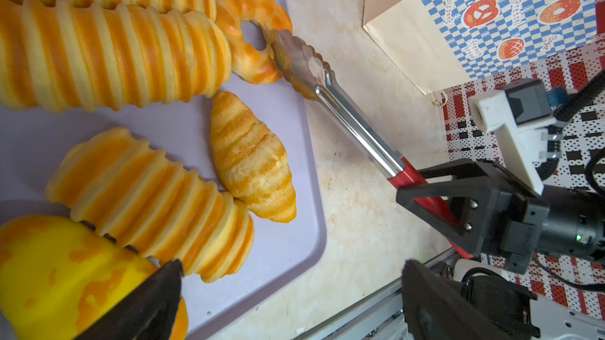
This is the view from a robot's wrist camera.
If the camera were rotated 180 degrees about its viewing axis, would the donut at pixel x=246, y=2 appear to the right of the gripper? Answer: yes
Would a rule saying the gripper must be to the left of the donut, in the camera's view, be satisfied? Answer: no
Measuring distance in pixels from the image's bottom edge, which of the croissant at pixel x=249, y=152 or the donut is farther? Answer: the donut
